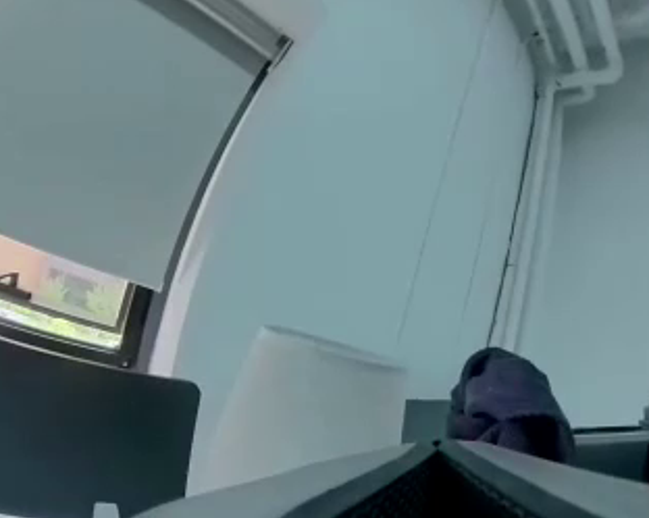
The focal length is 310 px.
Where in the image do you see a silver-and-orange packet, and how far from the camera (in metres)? Not visible
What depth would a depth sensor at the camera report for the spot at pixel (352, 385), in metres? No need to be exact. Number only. 0.19
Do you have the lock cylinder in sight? Nope
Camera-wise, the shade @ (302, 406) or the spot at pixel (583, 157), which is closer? shade @ (302, 406)
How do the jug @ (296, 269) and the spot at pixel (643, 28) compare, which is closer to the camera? Not visible
